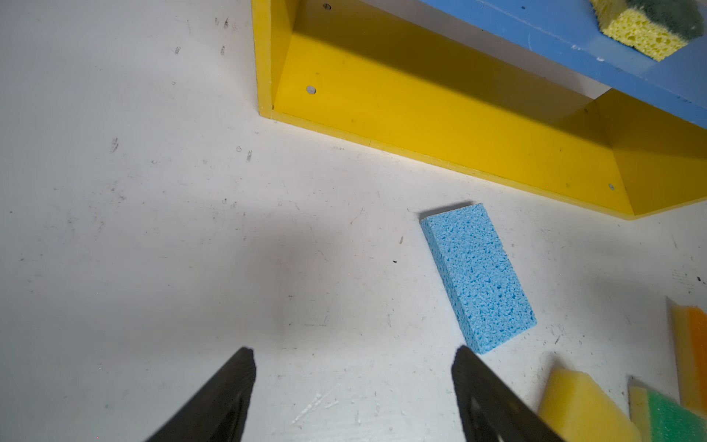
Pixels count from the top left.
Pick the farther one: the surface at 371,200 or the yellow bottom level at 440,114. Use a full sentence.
Given the surface at 371,200 and the yellow bottom level at 440,114, the farther one from the lens is the yellow bottom level at 440,114.
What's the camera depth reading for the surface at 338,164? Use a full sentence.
Relative to the camera, the surface at 338,164 sits at a depth of 24.7 cm.
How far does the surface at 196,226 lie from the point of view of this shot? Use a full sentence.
The range from the camera to the surface at 196,226 is 19.3 cm.
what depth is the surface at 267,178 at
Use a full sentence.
In camera coordinates, the surface at 267,178 has a depth of 22.2 cm.
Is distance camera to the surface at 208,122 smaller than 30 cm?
Yes
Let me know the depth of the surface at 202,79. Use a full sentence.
The range from the camera to the surface at 202,79 is 23.4 cm.
